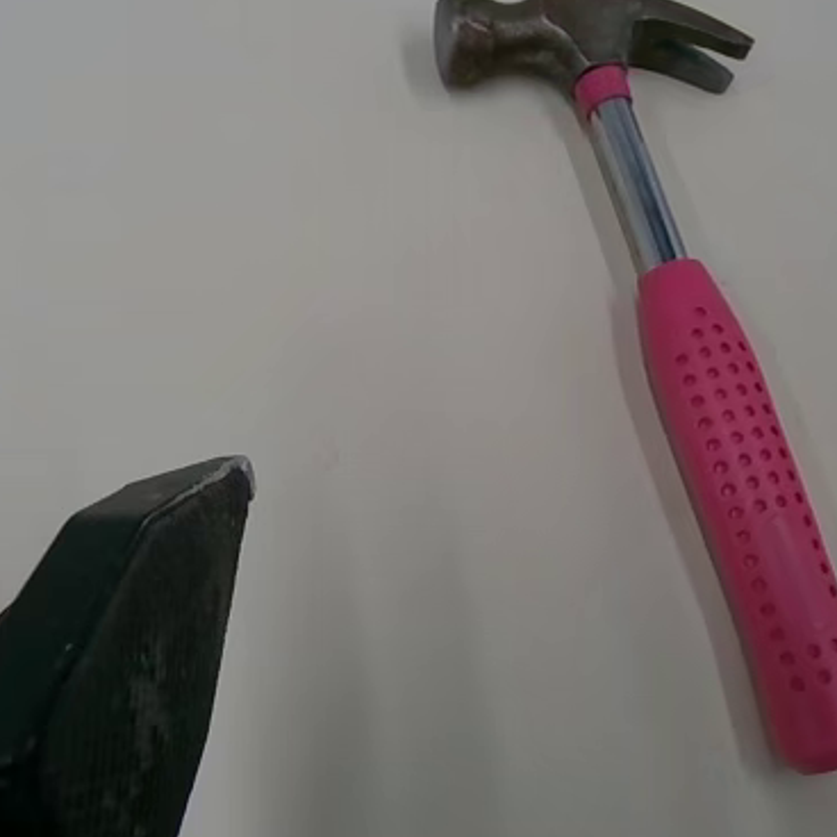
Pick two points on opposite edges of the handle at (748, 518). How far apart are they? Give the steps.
Actual span ≈ 2.1 cm
Edge pixels: (706, 535), (805, 496)
Span in pixels = √((805 - 706)² + (535 - 496)²) = 106 px
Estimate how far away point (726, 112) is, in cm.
22.5
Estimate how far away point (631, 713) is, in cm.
17.1
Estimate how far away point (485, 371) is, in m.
0.190
